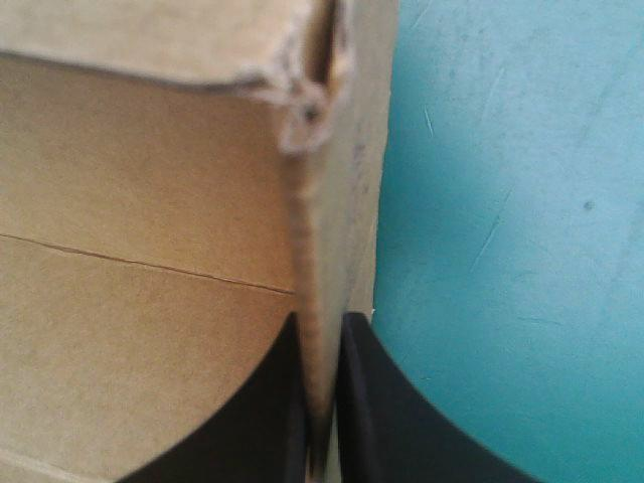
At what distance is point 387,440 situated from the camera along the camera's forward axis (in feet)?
0.228

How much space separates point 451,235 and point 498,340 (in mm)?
52

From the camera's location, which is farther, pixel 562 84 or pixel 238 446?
pixel 562 84

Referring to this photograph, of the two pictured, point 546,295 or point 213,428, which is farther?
point 546,295

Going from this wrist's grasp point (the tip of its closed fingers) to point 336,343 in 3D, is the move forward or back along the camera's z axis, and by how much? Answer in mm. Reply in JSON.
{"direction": "back", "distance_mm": 21}

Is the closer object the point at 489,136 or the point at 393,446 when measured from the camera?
the point at 393,446

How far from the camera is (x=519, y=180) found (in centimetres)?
21.5

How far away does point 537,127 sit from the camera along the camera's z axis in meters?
0.211

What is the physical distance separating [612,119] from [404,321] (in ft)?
0.404

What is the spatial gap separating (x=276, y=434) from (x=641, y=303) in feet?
0.650

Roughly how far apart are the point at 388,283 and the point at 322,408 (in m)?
0.140

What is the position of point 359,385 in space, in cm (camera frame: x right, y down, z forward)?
(0.7, 2.9, 8.6)

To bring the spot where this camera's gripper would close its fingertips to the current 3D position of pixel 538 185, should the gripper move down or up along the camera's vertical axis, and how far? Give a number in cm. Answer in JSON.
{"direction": "up", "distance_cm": 4.6}

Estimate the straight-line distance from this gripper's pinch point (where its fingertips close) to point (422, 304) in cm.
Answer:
11.9

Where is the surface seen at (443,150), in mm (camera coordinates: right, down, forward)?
(54, -30, 221)

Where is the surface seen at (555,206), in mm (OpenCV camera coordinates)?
(100, -5, 213)

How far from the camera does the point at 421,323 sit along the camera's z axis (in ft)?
0.766

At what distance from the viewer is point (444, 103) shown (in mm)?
218

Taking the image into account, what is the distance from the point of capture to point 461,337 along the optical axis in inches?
9.05

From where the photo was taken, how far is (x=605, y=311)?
0.214 meters

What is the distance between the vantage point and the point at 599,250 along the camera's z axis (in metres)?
0.211

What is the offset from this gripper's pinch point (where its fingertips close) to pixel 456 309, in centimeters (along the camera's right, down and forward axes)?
(6.1, 1.0, 10.6)

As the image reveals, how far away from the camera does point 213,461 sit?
0.063 m

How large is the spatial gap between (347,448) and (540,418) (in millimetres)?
178
